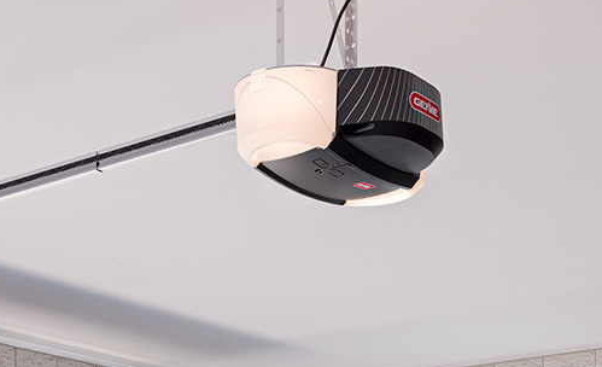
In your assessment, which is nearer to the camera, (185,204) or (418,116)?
(418,116)

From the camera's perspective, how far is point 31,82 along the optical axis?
2.90 metres

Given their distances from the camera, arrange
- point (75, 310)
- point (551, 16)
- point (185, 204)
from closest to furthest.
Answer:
point (551, 16), point (185, 204), point (75, 310)

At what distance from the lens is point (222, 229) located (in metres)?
3.97

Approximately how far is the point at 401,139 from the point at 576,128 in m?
1.21

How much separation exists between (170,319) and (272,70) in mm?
3184

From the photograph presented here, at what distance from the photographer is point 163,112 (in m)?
3.08

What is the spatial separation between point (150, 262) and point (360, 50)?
1.77 m

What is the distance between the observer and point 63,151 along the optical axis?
331 cm

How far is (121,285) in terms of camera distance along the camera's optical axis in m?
4.62

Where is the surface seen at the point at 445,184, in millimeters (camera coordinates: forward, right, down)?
(3543, 403, 2)

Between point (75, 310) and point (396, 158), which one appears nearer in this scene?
point (396, 158)

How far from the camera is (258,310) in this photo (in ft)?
16.1

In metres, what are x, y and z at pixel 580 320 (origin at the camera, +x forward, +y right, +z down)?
(5.02, 1.11, 0.54)

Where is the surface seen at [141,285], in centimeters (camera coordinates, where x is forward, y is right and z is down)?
(461, -58, 37)

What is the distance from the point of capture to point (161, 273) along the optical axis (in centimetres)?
445

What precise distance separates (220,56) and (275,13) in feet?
0.77

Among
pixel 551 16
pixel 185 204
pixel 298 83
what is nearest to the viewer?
pixel 298 83

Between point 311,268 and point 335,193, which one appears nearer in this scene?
point 335,193

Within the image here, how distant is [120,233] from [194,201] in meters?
0.43

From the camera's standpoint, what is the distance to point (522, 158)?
3.37m

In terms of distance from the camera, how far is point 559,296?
15.3 ft

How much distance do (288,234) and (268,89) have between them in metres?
2.02
